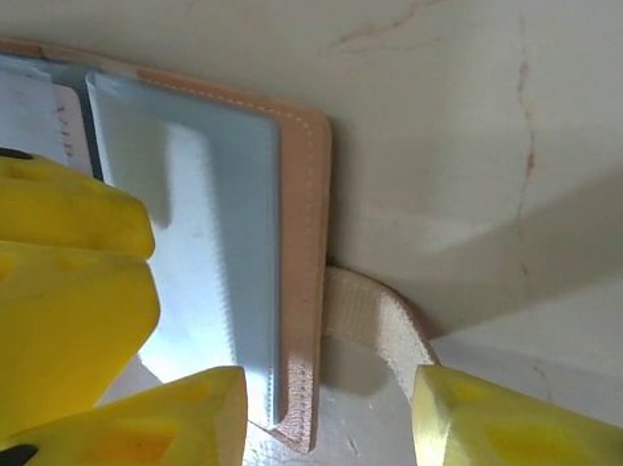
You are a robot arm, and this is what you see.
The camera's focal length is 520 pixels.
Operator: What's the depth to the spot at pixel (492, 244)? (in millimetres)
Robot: 105 mm.
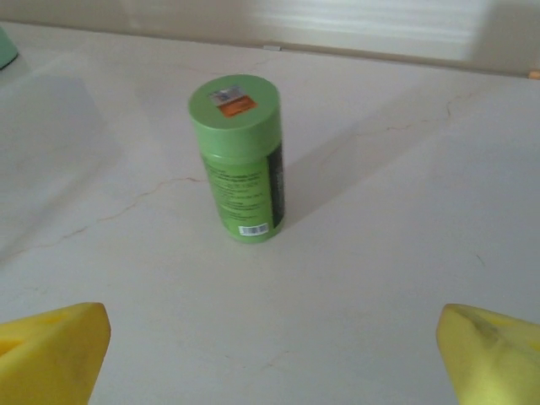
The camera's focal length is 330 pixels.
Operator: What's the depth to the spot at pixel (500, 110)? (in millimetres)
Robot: 320 mm.
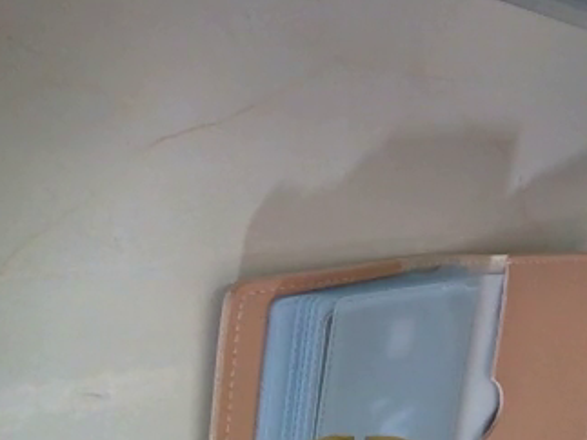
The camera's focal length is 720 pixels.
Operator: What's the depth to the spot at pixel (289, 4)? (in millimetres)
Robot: 165 mm.
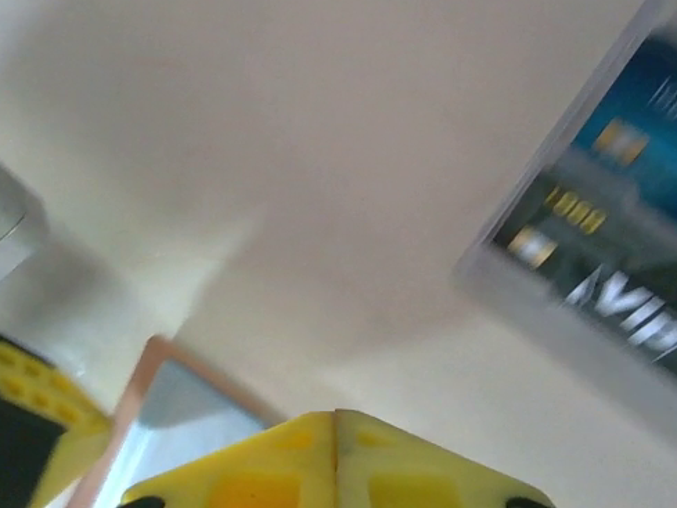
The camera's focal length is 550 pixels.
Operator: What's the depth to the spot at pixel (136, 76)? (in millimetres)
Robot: 238 mm.
